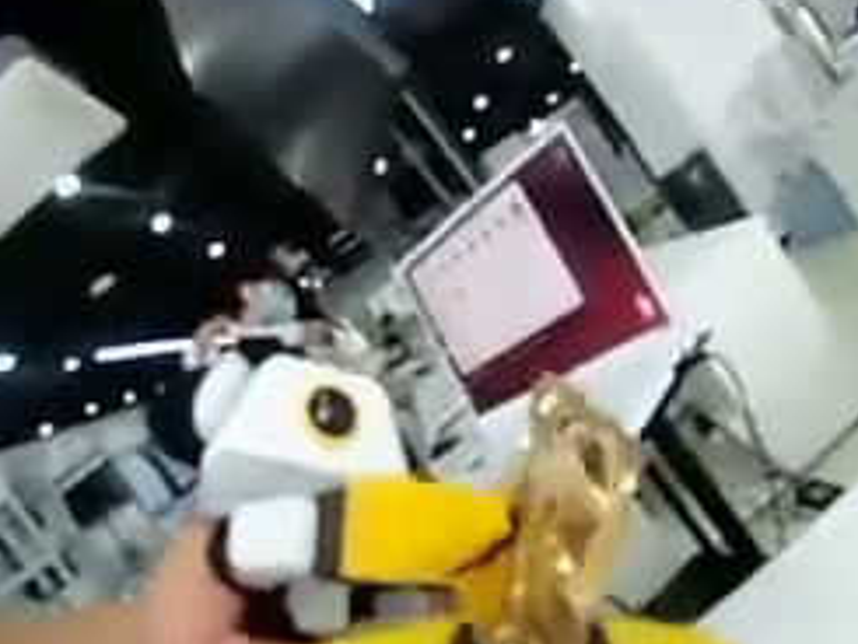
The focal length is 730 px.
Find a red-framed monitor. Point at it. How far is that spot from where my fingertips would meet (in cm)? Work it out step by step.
Where the fingertips would meet: pixel (578, 595), depth: about 12.8 cm
Red-framed monitor: pixel (530, 281), depth: about 83.0 cm
Forward = object depth - fingertip depth = 83.0 - 12.8 = 70.2 cm
Right of the fingertips: about 0.3 cm
Down from the fingertips: about -7.3 cm
Distance = sqrt(forward^2 + right^2 + down^2) = sqrt(70.2^2 + 0.3^2 + (-7.3)^2) = 70.6 cm
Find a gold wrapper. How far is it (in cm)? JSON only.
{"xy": [579, 474], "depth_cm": 14.5}
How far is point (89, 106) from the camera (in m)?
2.526
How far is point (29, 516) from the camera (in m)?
4.333
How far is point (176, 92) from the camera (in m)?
3.560
